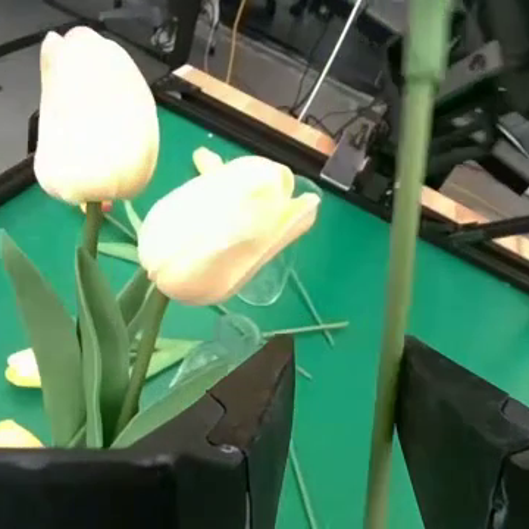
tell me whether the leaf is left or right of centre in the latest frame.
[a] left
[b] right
a
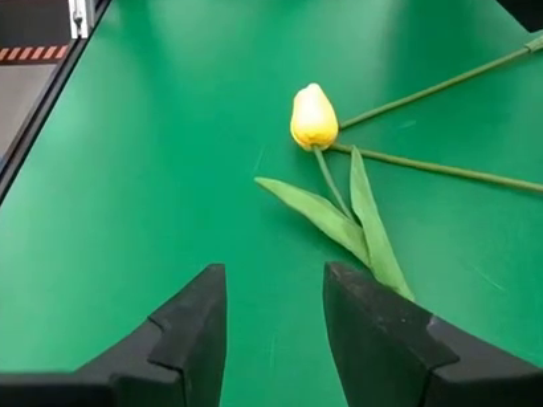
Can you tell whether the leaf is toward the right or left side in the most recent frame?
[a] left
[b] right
b
